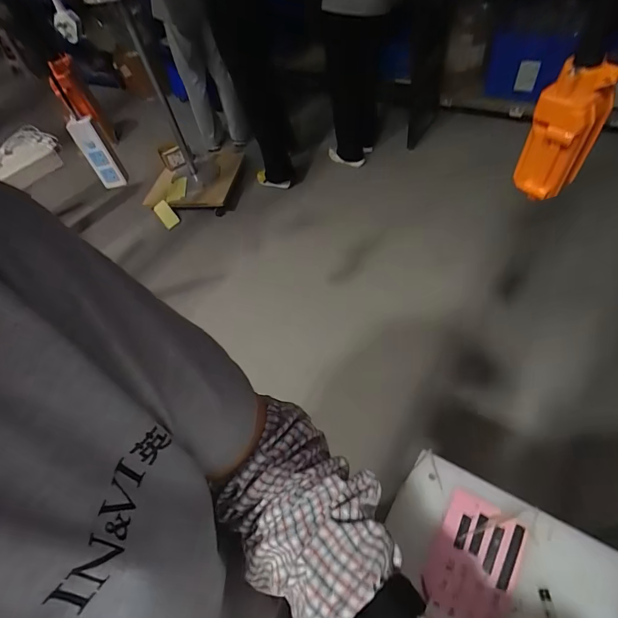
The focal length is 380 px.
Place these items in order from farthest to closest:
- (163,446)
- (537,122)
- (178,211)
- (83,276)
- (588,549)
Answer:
(178,211)
(537,122)
(588,549)
(163,446)
(83,276)

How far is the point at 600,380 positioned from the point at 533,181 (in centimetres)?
125.1

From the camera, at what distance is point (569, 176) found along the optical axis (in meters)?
0.388

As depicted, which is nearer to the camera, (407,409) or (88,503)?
(88,503)

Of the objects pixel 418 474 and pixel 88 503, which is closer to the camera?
pixel 88 503

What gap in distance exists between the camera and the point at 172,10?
75.55 inches

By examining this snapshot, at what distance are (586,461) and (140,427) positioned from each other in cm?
157.7

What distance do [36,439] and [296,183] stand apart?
89.29 inches

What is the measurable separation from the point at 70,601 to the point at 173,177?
2134 millimetres

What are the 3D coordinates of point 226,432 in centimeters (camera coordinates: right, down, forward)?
(-5.2, 7.9, 23.5)

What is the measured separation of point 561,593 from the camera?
301mm

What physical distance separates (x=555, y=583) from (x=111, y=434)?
367 millimetres

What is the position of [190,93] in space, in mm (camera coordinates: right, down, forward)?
(-715, -1301, 2308)

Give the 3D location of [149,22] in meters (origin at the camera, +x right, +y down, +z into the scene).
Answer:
(-0.860, -1.539, 2.062)

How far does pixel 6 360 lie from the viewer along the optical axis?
0.139 metres

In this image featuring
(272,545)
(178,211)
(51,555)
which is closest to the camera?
(51,555)

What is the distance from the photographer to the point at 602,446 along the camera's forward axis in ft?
4.122

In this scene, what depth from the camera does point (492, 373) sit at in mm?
1311

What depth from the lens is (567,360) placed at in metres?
1.306

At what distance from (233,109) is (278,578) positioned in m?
2.360

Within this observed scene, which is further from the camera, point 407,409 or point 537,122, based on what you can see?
point 407,409

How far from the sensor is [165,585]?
0.168m

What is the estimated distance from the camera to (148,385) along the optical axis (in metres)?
0.188
